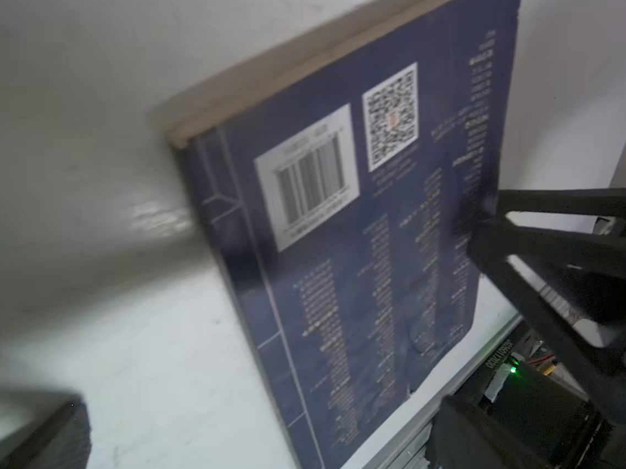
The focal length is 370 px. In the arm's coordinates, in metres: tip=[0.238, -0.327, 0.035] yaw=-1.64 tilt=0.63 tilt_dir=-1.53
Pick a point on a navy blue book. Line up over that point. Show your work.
Navy blue book: pixel (340, 170)
Spot straight below the gripper: (204, 348)
Offset right in the image ≈ 0.044 m
Offset up in the image ≈ 0.050 m
Image right, in the arm's axes = (cos(yaw), sin(yaw)) = (cos(-1.64), sin(-1.64)) = (-0.069, -0.998)
Image up, in the arm's axes = (-sin(yaw), cos(yaw)) = (0.998, -0.069)
Move = offset right * image right + offset up * image up = 0.044 * (-0.069, -0.998) + 0.050 * (0.998, -0.069) = (0.047, -0.047) m
Goal = tip + move = (0.238, -0.327) + (0.047, -0.047) = (0.285, -0.374) m
Distance to move = sqrt(0.047^2 + (-0.047)^2) = 0.066 m
Lined up to begin with (within 0.02 m)? 0.066 >= 0.02, so no
